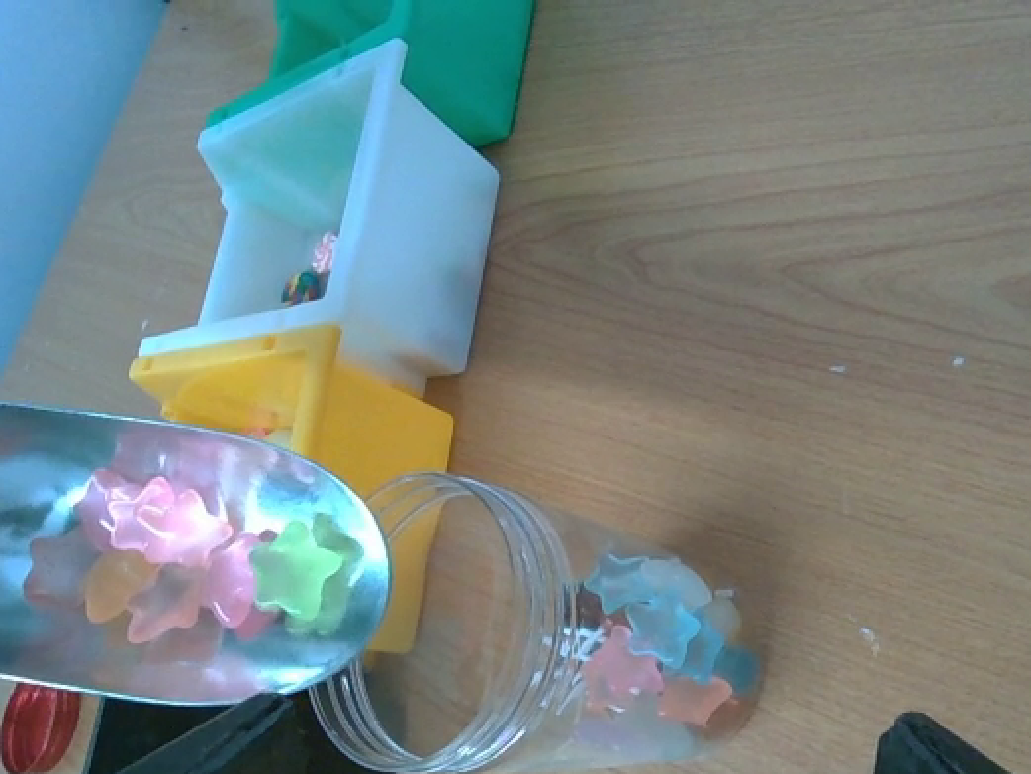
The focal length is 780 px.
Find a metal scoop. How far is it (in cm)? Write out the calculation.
Location: (34, 549)
Opposite edges: (144, 700), (180, 425)
Size in pixels = √((180 − 144)² + (700 − 425)²) = 277 px
Physical size ≈ 5.7 cm
Depth = focal length × physical size / size in pixels = 780 × 5.7 / 277 = 16.1 cm
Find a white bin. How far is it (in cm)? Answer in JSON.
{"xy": [301, 143], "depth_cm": 35.8}
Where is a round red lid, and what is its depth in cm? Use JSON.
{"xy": [38, 723], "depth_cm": 46.7}
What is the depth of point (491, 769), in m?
0.156
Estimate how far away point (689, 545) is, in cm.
26.1
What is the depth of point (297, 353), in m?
0.279
